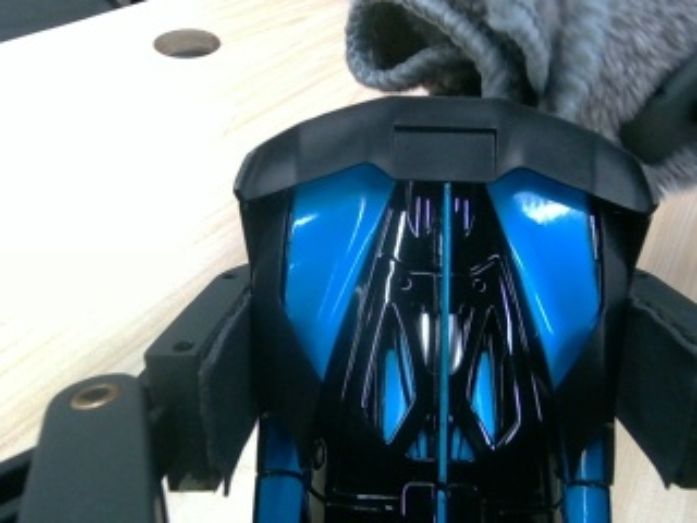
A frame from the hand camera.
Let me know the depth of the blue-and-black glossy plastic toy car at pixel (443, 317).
2.9 inches

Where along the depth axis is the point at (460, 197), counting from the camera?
3.0 inches

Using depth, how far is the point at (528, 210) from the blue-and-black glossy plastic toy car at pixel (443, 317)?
0.9 inches

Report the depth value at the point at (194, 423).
2.6 inches

